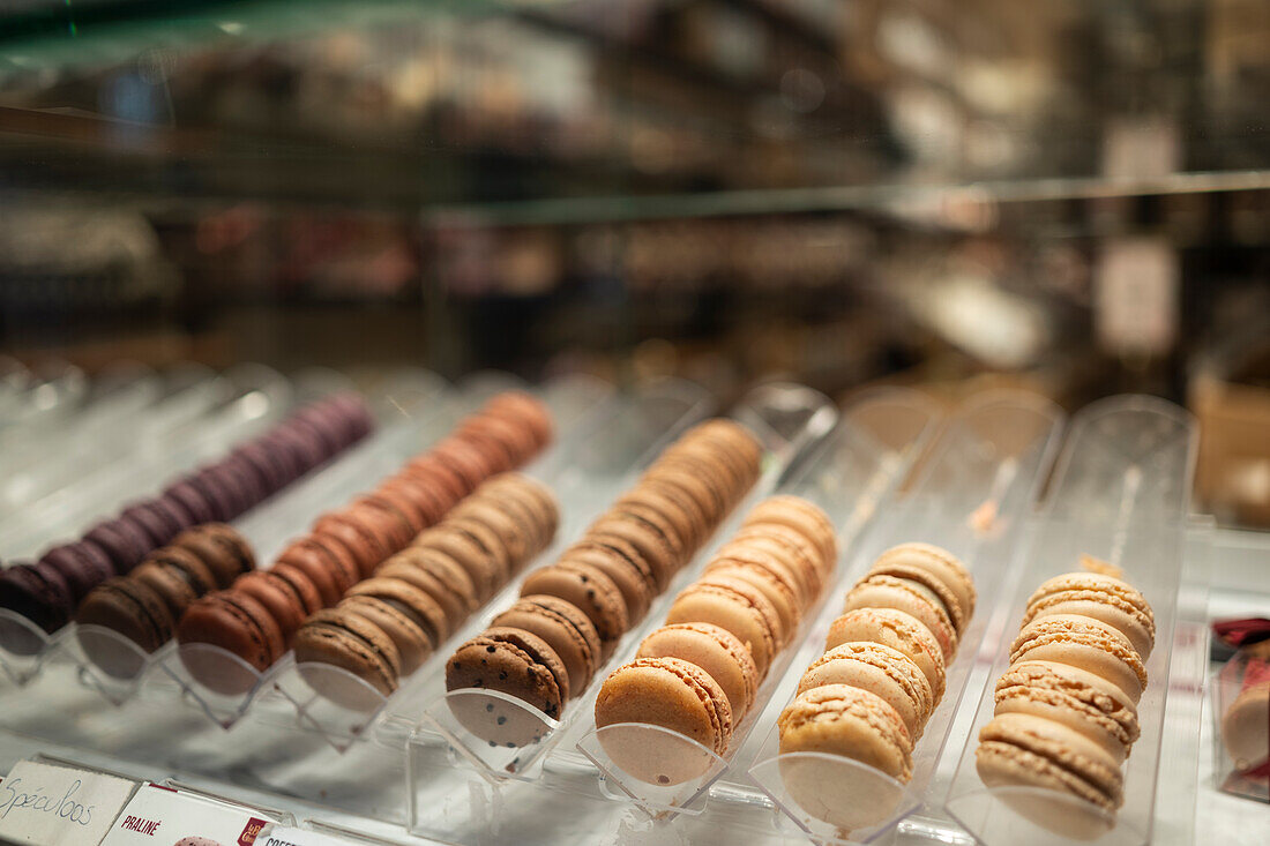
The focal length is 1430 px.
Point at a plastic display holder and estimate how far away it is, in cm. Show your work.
Pixel: (956, 521)
Edge pixels: (804, 833), (1029, 395)
Size in pixels = √((1029 − 804)² + (833 − 395)²) = 492 px
Real size ≈ 21.5 cm
Distance from the camera = focal length × real size / size in pixels = 1430 × 21.5 / 492 = 62.5 cm
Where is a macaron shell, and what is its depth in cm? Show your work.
Pixel: (663, 709)
Edge pixels: (596, 705), (732, 728)
Size in pixels = √((732 − 596)² + (728 − 705)²) = 138 px
Real size ≈ 4.6 cm
Distance from the camera = focal length × real size / size in pixels = 1430 × 4.6 / 138 = 47.7 cm
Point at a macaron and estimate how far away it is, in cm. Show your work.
Pixel: (1070, 703)
Edge pixels: (1001, 676), (1140, 730)
Size in pixels = √((1140 − 1001)² + (730 − 676)²) = 149 px
Real size ≈ 4.7 cm
Distance from the camera = focal length × real size / size in pixels = 1430 × 4.7 / 149 = 45.1 cm
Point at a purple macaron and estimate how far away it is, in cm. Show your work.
Pixel: (79, 567)
Edge pixels: (40, 556), (113, 576)
Size in pixels = √((113 − 40)² + (576 − 556)²) = 76 px
Real size ≈ 3.1 cm
Distance from the camera = focal length × real size / size in pixels = 1430 × 3.1 / 76 = 58.3 cm
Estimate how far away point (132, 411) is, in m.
0.838
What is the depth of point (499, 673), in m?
0.502
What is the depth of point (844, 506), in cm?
66.8
